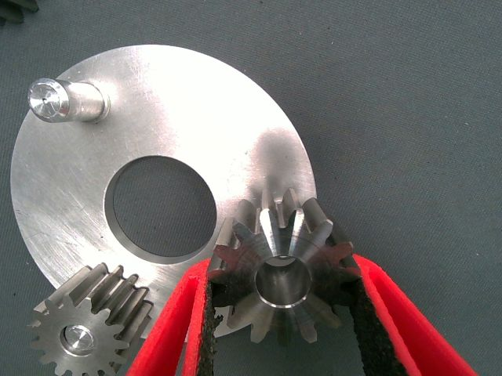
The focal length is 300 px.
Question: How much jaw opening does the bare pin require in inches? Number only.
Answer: 0.6

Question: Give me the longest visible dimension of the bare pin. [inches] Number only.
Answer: 1.2

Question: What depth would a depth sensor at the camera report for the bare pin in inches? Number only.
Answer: 4.1

